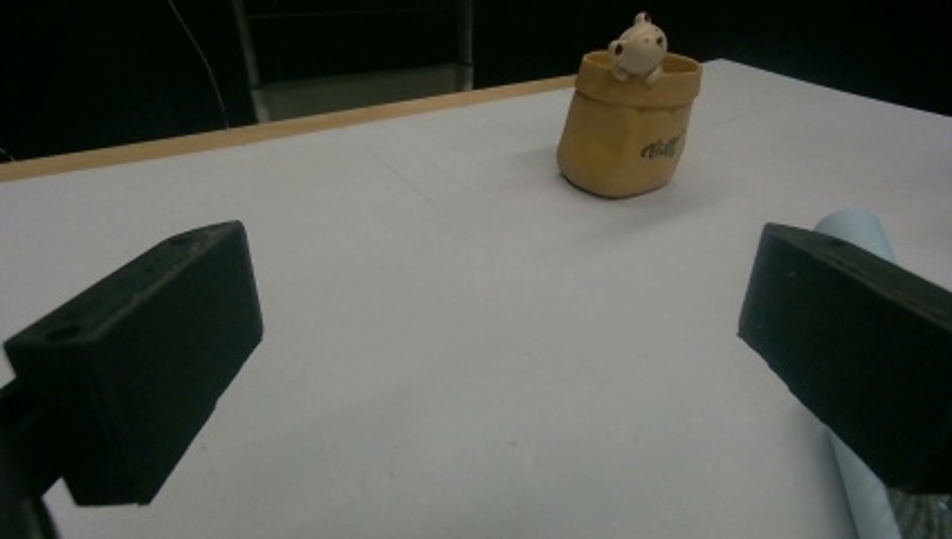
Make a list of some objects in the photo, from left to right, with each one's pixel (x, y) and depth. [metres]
1. yellow ceramic pot: [625, 138], 0.294 m
2. light blue cylinder: [870, 506], 0.139 m

